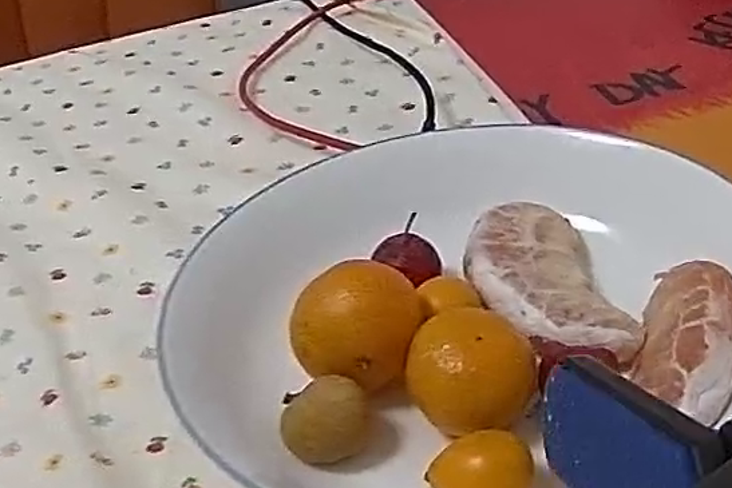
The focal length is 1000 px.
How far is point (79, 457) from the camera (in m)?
0.316
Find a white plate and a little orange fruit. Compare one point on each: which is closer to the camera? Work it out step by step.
White plate: pixel (647, 207), depth ≈ 34.3 cm
Little orange fruit: pixel (469, 364), depth ≈ 27.9 cm
Comparison: 27.9 < 34.3
Answer: little orange fruit
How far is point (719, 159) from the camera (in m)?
0.413
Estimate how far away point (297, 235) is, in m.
0.374
